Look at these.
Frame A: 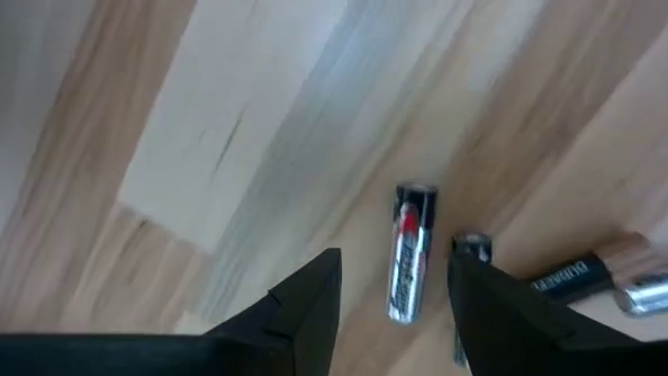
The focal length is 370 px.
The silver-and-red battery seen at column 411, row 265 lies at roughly 13.0 centimeters from the camera.
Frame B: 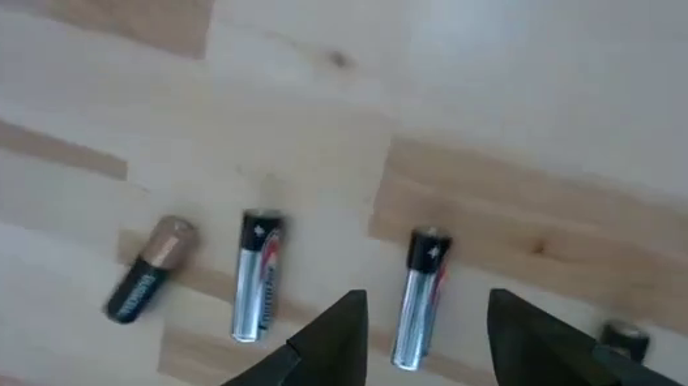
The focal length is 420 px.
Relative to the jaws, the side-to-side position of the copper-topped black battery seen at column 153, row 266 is 10.0 centimeters to the left.
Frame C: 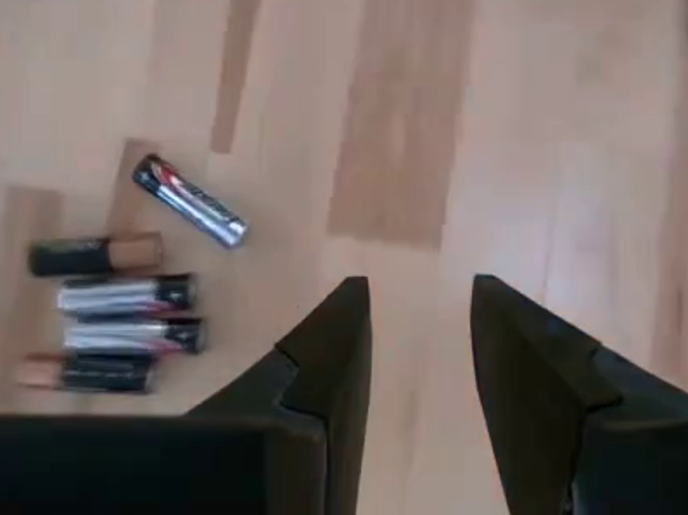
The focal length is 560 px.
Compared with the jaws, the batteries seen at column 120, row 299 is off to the left.
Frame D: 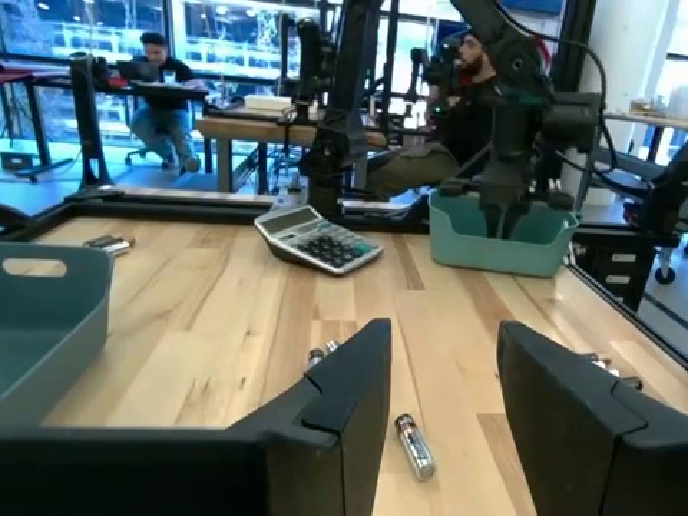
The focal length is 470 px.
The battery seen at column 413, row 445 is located 22.5 centimeters from the end effector's fingertips.
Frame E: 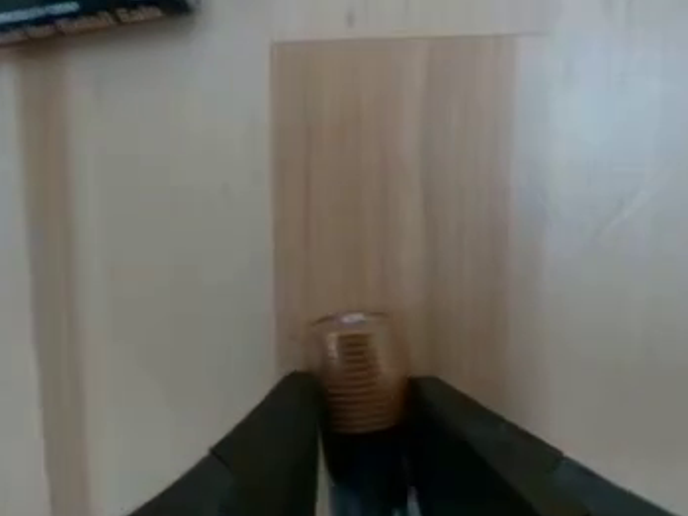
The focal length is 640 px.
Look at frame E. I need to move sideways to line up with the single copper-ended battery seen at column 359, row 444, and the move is 0.4 centimeters to the left.
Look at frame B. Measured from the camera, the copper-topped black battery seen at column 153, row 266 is 16.2 centimeters away.
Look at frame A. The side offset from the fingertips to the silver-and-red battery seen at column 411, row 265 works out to 0.7 centimeters to the right.
